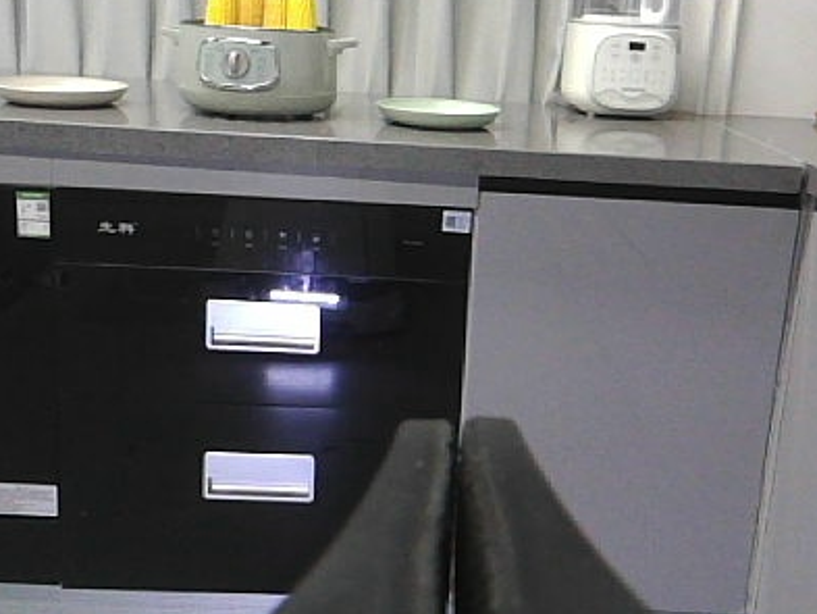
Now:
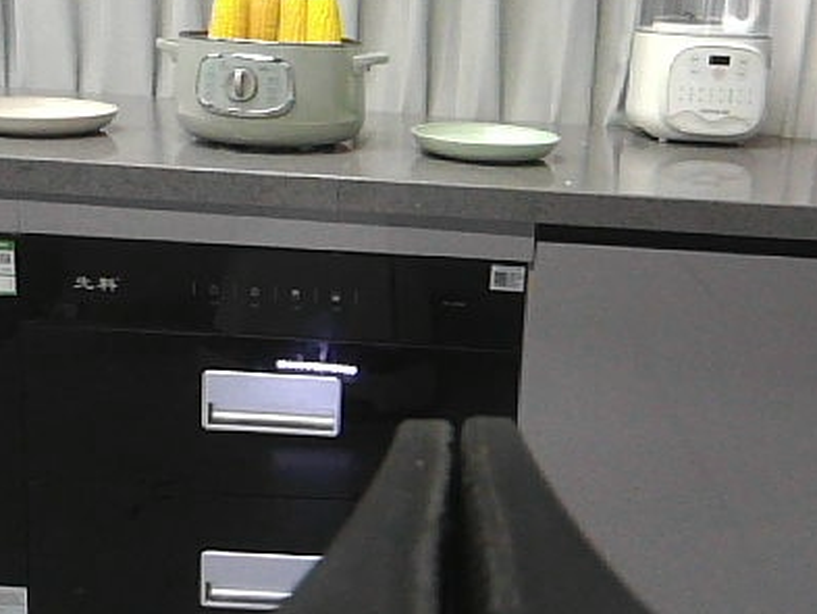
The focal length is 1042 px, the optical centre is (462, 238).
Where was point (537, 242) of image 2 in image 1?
[480, 191]
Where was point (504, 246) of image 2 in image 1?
[453, 195]
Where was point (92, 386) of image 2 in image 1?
[113, 314]
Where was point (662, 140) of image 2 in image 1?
[590, 114]
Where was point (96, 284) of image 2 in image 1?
[117, 228]
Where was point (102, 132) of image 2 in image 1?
[114, 105]
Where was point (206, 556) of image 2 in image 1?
[209, 456]
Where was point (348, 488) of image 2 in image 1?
[326, 397]
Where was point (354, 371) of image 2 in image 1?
[332, 299]
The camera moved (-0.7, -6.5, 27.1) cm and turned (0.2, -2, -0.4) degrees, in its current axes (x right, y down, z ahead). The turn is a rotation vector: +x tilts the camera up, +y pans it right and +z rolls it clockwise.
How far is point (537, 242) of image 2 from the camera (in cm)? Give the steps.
In image 1: (480, 191)
Lens distortion: small
With the camera's turn undone = (480, 191) rotated by (-0.2, 2, 0.4) degrees = (517, 195)
Disparity in y = 195 − 242 = -47 px
Pixels from centre = 195 − 238 = -43 px
Depth = (focal length × move down − pixels from centre × move ahead) ÷ disparity = (1042 × (-6.5) − (-43) × 27.1) ÷ (-47) = (-6773 − (-1165.3)) ÷ (-47) = -5607.7 ÷ (-47) = 119.3 cm
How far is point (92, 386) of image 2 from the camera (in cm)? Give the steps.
In image 1: (113, 314)
Lens distortion: small
With the camera's turn undone = (113, 314) rotated by (-0.2, 2, 0.4) degrees = (152, 315)
Disparity in y = 315 − 386 = -71 px
Pixels from centre = 315 − 238 = 77 px
Depth = (focal length × move down − pixels from centre × move ahead) ÷ disparity = (1042 × (-6.5) − 77 × 27.1) ÷ (-71) = (-6773 − 2086.7) ÷ (-71) = -8859.7 ÷ (-71) = 124.8 cm
